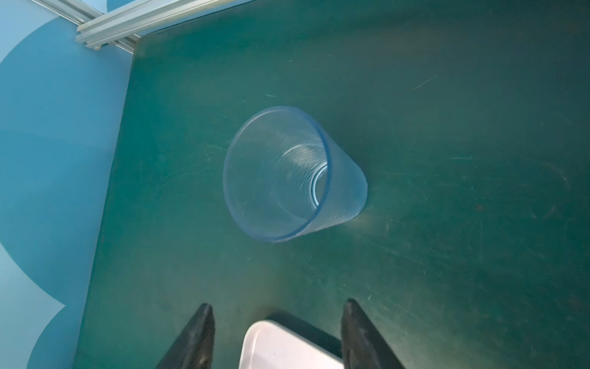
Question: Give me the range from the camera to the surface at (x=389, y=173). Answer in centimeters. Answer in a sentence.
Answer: The estimated depth of the surface at (x=389, y=173) from the camera is 26.8 centimeters.

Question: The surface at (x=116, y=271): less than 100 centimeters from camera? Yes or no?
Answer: Yes

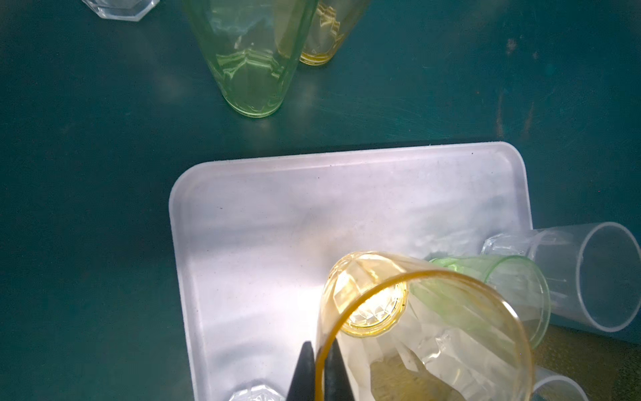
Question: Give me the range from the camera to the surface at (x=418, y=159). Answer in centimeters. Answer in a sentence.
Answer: The estimated depth of the surface at (x=418, y=159) from the camera is 24.4 centimeters.

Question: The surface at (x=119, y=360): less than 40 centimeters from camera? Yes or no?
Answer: Yes

